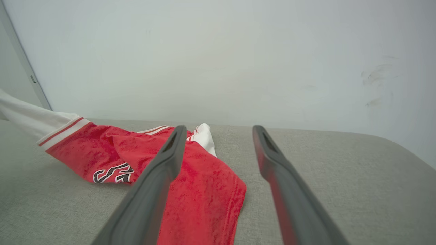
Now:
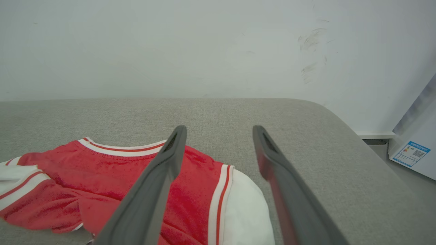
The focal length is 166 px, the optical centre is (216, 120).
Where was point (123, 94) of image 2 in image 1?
[186, 120]
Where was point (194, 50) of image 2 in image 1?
[255, 84]
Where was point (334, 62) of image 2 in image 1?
[401, 97]
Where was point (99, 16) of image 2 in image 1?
[180, 56]
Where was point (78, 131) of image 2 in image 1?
hidden
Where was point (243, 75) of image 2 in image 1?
[300, 108]
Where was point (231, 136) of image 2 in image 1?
[307, 166]
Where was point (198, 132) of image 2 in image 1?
hidden
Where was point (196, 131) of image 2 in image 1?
hidden
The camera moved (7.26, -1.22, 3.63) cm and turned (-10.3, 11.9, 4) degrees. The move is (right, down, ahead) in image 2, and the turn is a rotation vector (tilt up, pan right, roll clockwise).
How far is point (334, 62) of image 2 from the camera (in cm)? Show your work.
Match in image 1: (401, 97)
Lens distortion: too large to triangulate
Estimated depth ≈ 55.0 cm
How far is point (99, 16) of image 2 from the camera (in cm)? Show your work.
Match in image 1: (180, 56)
Lens distortion: too large to triangulate
Estimated depth ≈ 45.1 cm
